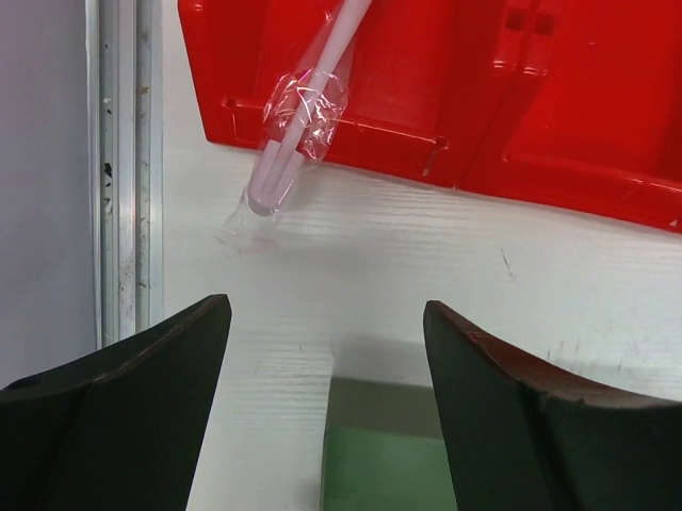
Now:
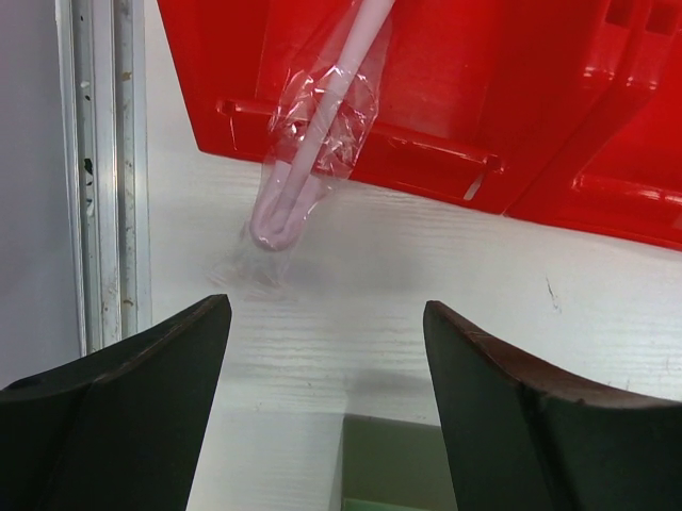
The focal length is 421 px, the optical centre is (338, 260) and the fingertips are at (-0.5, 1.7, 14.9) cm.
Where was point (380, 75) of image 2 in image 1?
[349, 75]
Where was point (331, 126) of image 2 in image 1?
[311, 115]
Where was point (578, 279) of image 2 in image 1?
[527, 249]
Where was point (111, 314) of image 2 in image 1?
[126, 293]
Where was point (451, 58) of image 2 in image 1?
[410, 67]
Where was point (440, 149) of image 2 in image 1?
[399, 133]
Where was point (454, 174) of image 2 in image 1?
[411, 153]
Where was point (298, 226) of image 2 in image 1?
[285, 190]
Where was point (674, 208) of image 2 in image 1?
[585, 176]
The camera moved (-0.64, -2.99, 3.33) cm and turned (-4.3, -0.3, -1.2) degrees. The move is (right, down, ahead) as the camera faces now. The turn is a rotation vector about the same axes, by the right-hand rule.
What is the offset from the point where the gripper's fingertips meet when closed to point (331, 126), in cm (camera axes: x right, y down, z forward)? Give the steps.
Match in image 1: (311, 115)
Lens distortion: small
Without the rotation = (311, 115) rotated by (4.3, 0.3, 1.2) degrees = (316, 78)
Disparity in y = 78 - 126 = -48 px
Pixels from centre = 78 - 260 = -182 px
Depth = (focal length * move down - pixels from centre * move ahead) / disparity = (421 * (-2.99) - (-182) * 3.33) / (-48) = (-1258.79 - (-606.06)) / (-48) = -652.73 / (-48) = 13.6 cm
Right of the camera = (x - centre x) * depth / focal length = (331 - 338) * 13.6 / 421 = -0.2 cm
Down from the camera = (y - centre y) * depth / focal length = (126 - 260) * 13.6 / 421 = -4.3 cm
From the fingertips = (right, down, depth) - fingertips = (-0.2, -4.3, 13.6) - (-0.5, 1.7, 14.9) = (0.3, -6.0, -1.3) cm
Is that point where the fingertips would close? no
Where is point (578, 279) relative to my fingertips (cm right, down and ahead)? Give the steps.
Match in image 1: (527, 249)
Lens distortion: small
Without the rotation = (527, 249) rotated by (4.3, 0.3, 1.2) degrees = (531, 221)
Disparity in y = 221 - 279 = -58 px
Pixels from centre = 221 - 260 = -39 px
Depth = (focal length * move down - pixels from centre * move ahead) / disparity = (421 * (-2.99) - (-39) * 3.33) / (-58) = (-1258.79 - (-129.87)) / (-58) = -1128.92 / (-58) = 19.5 cm
Right of the camera = (x - centre x) * depth / focal length = (578 - 338) * 19.5 / 421 = 11.1 cm
Down from the camera = (y - centre y) * depth / focal length = (279 - 260) * 19.5 / 421 = 0.9 cm
From the fingertips = (right, down, depth) - fingertips = (11.1, 0.9, 19.5) - (-0.5, 1.7, 14.9) = (11.6, -0.8, 4.6) cm
Is that point where the fingertips would close? no
